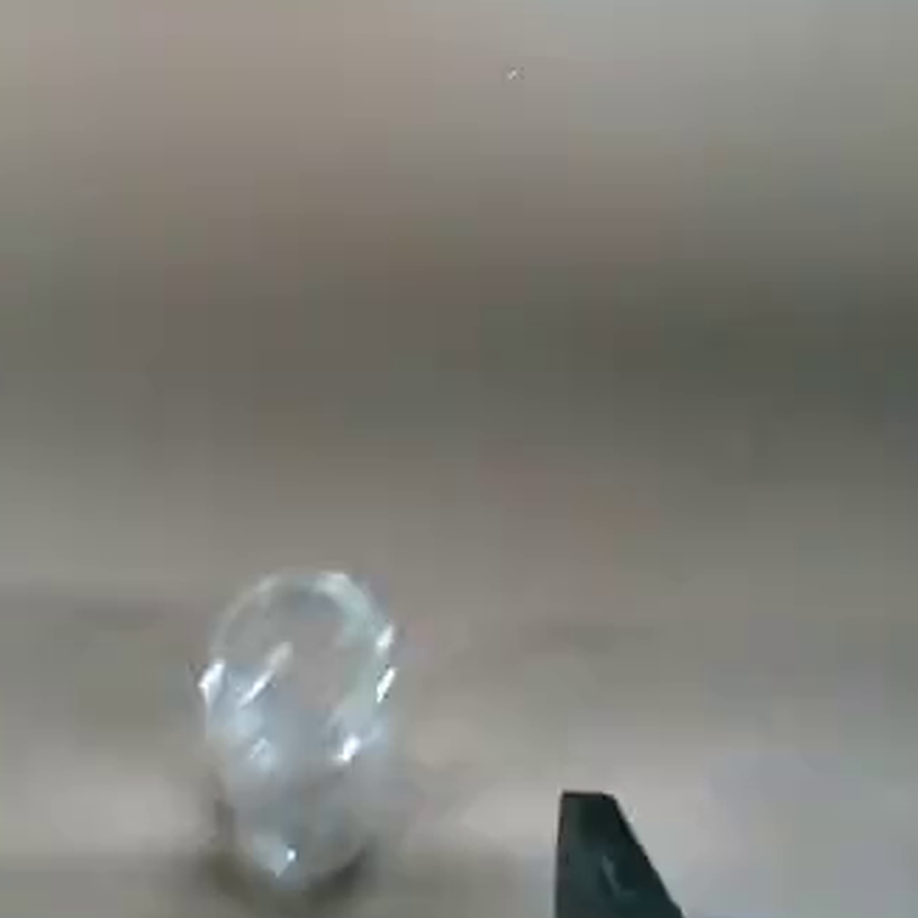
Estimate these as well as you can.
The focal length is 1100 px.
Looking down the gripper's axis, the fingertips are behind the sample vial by 0.048 m.
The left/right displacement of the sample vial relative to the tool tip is 0.007 m right.
